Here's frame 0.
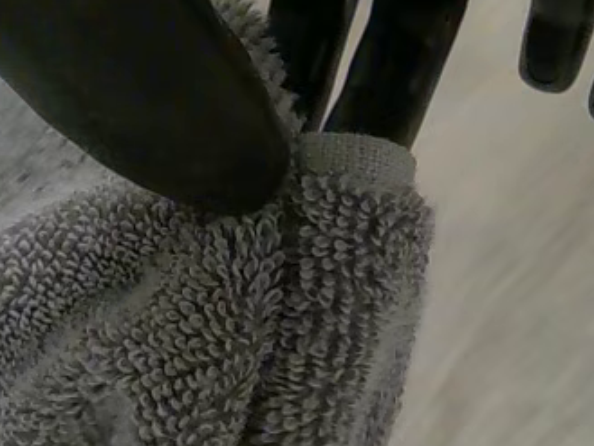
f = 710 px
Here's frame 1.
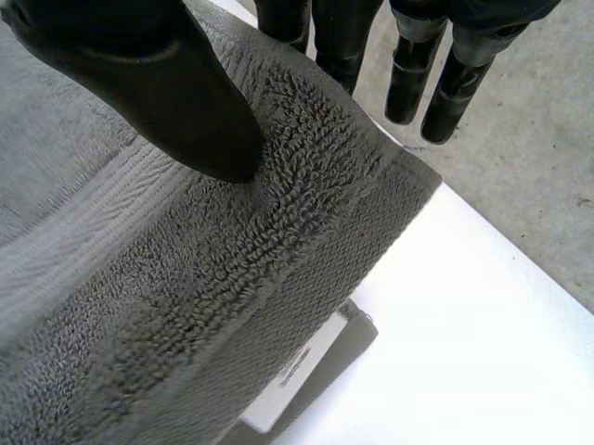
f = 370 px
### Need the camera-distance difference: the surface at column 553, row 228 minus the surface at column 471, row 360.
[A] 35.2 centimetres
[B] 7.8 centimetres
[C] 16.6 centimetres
[C]

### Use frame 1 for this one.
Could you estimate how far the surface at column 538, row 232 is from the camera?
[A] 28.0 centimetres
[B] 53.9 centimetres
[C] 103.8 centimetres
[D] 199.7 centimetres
[B]

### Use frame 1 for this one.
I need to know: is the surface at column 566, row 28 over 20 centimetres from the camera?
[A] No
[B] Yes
[B]

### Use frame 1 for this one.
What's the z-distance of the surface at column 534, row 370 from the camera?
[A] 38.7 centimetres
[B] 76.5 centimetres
[A]

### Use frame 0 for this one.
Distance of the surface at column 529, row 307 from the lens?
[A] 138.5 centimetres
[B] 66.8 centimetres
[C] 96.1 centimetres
[B]

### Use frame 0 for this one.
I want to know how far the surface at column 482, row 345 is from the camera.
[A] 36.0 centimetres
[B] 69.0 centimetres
[B]

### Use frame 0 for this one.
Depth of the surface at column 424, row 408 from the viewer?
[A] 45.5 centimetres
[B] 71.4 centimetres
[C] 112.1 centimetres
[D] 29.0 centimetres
[B]

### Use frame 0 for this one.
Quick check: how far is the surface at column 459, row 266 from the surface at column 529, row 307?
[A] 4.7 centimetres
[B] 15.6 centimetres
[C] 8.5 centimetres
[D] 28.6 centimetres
[C]

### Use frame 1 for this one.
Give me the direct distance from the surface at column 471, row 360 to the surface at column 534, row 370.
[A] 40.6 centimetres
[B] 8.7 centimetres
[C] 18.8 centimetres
[B]

